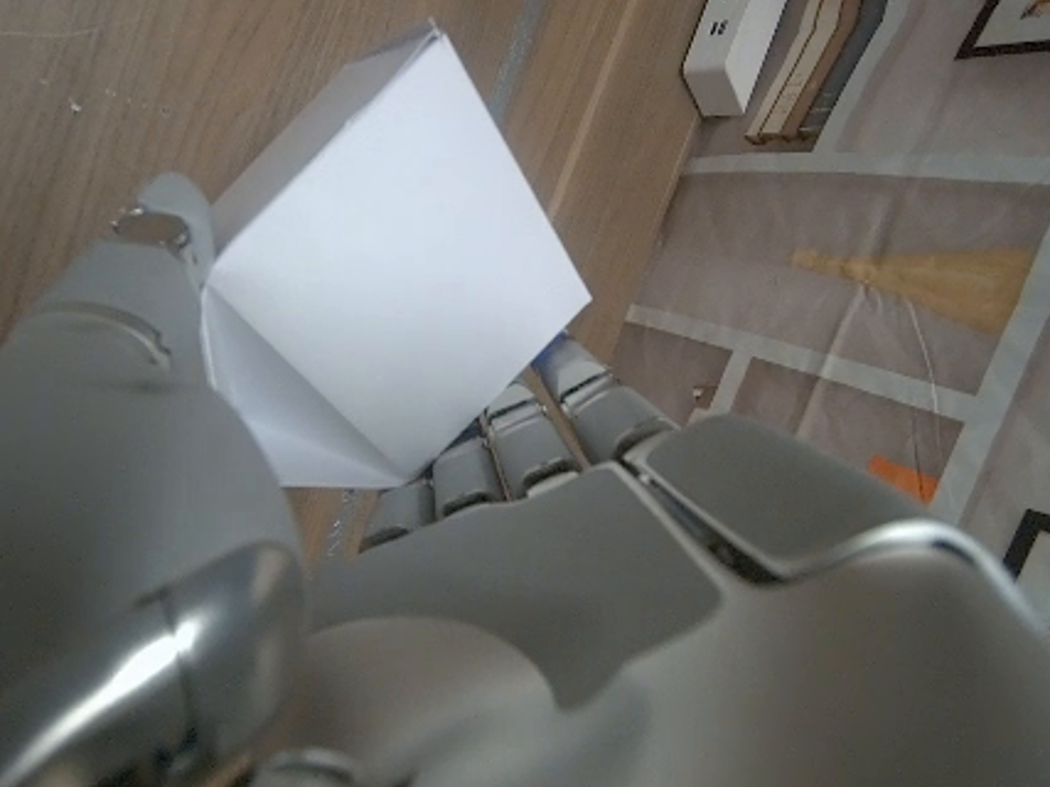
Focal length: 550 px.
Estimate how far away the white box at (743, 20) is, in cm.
54.2
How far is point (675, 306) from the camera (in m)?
0.55
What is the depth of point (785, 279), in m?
0.48
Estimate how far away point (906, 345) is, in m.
0.41
